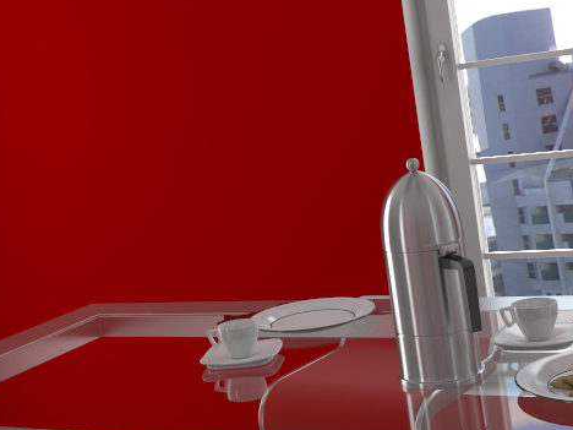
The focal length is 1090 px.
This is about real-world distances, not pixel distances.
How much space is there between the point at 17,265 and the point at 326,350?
3.02 metres

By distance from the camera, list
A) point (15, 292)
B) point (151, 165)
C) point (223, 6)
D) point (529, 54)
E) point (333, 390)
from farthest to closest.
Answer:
point (15, 292) > point (151, 165) > point (223, 6) > point (529, 54) > point (333, 390)

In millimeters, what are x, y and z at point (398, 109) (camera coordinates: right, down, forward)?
(358, -339, 3496)

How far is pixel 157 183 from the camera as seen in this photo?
158 inches

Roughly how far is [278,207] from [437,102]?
66 cm

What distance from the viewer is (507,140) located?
3.48 metres

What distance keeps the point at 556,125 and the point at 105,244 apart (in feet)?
5.79

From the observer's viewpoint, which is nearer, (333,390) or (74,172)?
(333,390)

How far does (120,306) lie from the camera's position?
86.1 inches

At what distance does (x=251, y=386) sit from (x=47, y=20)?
9.61 feet

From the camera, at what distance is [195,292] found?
4019mm

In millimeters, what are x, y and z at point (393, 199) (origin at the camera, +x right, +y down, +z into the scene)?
(135, -21, 1384)

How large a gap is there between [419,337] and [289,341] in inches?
14.9

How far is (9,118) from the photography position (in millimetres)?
4305

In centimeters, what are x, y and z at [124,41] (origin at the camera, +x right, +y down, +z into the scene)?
(-60, -64, 397)

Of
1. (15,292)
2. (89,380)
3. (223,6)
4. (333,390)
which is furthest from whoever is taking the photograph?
(15,292)

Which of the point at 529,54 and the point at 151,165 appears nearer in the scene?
the point at 529,54

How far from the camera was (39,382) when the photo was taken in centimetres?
168

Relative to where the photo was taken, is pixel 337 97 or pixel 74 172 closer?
pixel 337 97

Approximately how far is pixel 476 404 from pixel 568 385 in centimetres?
11

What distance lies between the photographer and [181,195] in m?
3.97

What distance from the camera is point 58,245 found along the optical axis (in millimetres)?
4301

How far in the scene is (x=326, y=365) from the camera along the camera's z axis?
1561mm
